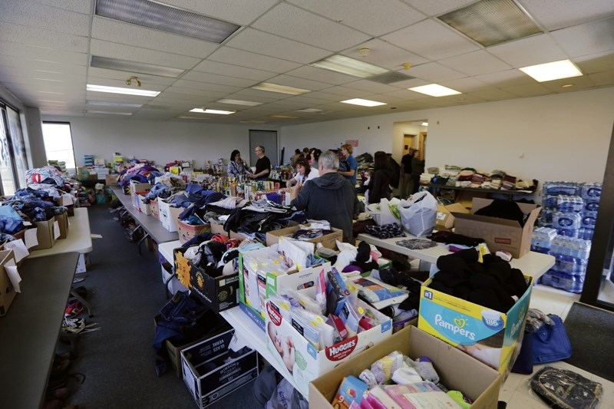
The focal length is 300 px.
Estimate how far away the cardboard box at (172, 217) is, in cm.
309.4
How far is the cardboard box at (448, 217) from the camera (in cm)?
293.9
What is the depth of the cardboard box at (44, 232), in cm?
243.9
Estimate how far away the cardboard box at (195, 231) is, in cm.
250.6
